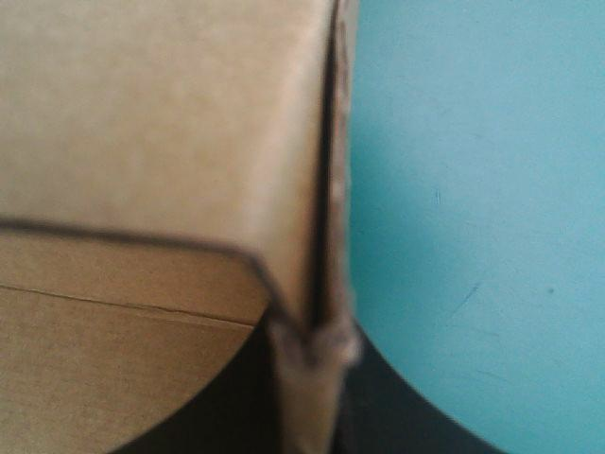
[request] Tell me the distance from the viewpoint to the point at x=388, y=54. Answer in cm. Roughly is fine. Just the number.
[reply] 26
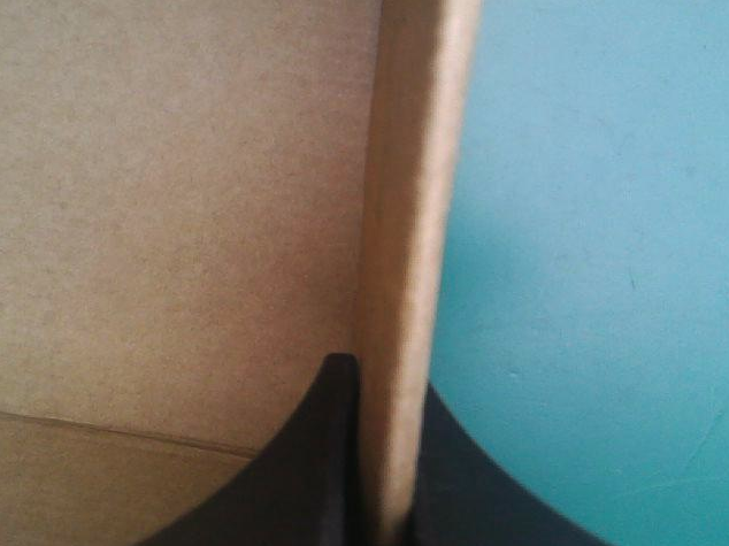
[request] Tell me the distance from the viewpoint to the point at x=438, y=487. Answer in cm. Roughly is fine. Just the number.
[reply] 7
